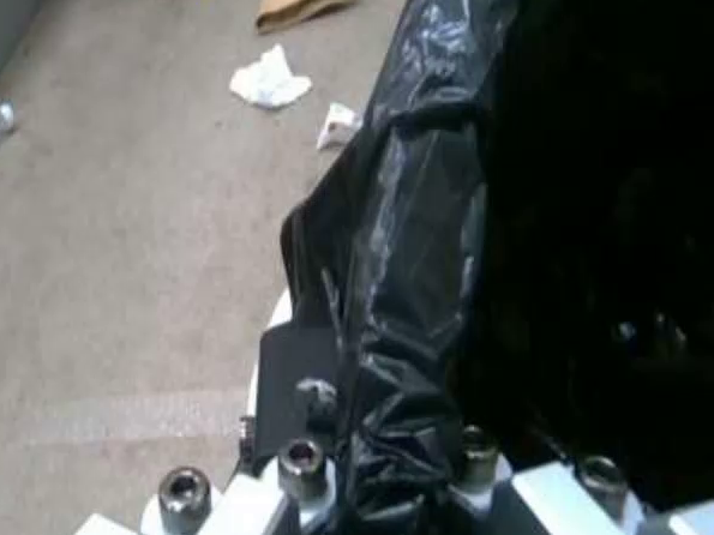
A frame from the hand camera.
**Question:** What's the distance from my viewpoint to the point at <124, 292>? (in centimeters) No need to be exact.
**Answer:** approx. 67 centimeters

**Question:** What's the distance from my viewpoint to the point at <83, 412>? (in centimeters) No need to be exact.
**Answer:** approx. 55 centimeters

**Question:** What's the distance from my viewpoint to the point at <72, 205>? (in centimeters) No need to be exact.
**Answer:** approx. 78 centimeters

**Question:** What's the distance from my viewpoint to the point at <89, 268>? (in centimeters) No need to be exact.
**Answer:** approx. 70 centimeters

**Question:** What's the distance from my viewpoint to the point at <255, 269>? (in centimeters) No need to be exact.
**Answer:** approx. 68 centimeters

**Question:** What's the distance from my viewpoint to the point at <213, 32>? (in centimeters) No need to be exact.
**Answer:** approx. 113 centimeters

